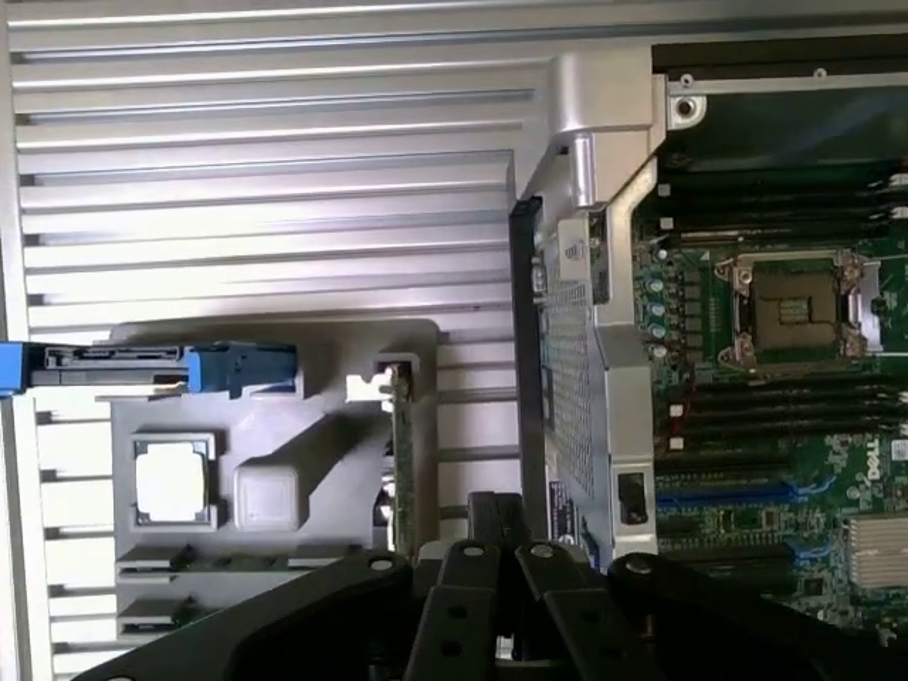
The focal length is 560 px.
<question>Is the breadth of the CPU socket at (x=802, y=312) smaller than 10cm?</question>
<answer>yep</answer>
